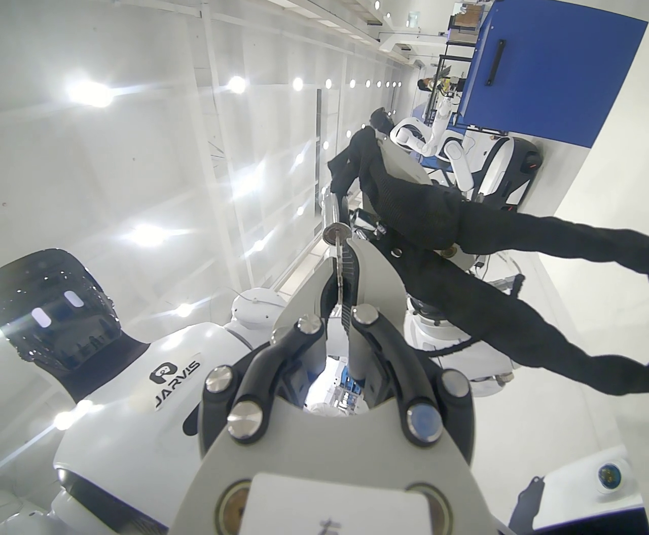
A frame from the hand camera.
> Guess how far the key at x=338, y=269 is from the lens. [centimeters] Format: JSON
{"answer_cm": 11.7}
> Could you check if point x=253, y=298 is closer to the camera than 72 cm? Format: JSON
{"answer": true}
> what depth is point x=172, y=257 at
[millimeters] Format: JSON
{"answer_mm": 3361}
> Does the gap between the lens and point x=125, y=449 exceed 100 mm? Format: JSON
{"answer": true}
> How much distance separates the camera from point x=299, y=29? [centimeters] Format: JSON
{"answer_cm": 399.6}
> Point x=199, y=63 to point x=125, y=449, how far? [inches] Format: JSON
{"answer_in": 159.4}
